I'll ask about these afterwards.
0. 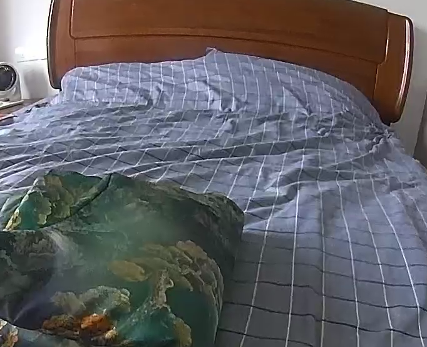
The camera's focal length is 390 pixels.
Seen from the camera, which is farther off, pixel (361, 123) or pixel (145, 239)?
pixel (361, 123)

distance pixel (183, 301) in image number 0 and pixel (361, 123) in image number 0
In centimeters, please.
132.4 centimeters

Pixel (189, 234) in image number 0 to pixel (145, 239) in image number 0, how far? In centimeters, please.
5.6 centimeters

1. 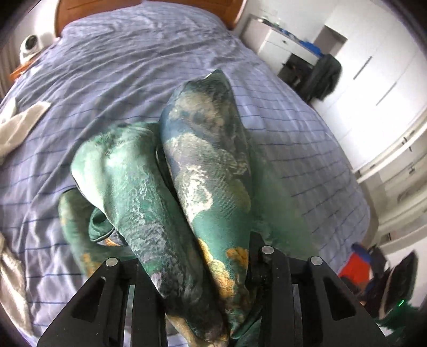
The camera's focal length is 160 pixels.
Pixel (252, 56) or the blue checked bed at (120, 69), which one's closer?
the blue checked bed at (120, 69)

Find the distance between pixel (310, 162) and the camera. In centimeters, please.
39.9 centimeters

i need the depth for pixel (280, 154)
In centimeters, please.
37.3 centimeters

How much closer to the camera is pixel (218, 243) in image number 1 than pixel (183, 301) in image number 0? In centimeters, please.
26.0 centimeters

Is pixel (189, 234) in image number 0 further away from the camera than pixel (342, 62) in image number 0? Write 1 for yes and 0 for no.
0

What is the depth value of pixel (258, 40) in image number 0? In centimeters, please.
174.9 centimeters

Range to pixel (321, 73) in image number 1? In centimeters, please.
126.5 centimeters

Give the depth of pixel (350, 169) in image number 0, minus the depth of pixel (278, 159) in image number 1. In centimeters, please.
64.1 centimeters

